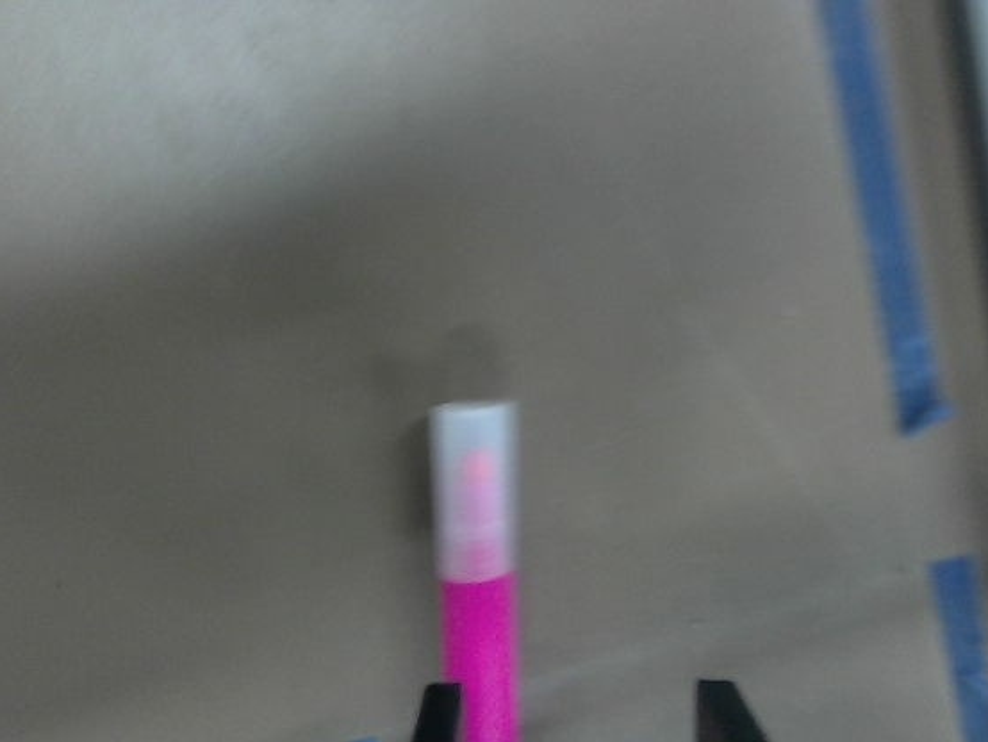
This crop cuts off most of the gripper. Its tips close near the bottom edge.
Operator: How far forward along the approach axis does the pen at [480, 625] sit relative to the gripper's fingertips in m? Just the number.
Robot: 0.021
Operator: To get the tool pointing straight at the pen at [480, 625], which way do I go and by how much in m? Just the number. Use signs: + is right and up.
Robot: (-0.020, 0.013)
